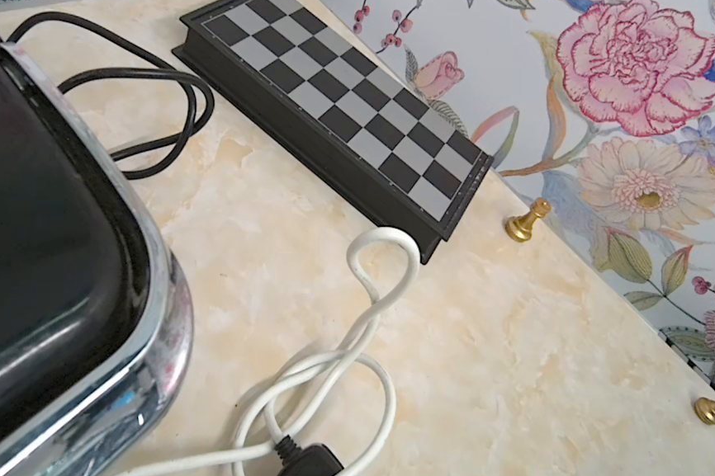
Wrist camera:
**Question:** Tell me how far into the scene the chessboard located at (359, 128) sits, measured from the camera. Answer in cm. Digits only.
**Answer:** 53.5

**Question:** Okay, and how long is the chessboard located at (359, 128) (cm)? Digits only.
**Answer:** 31.2

